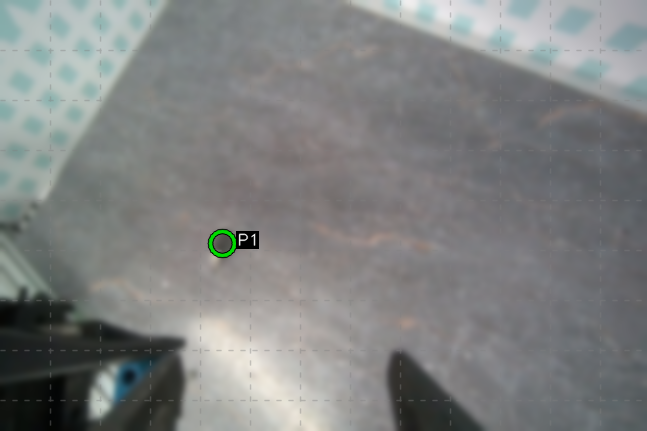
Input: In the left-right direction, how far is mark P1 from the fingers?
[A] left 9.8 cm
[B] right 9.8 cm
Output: A
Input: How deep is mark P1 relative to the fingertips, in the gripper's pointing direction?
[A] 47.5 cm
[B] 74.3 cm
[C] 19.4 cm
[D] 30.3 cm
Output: D
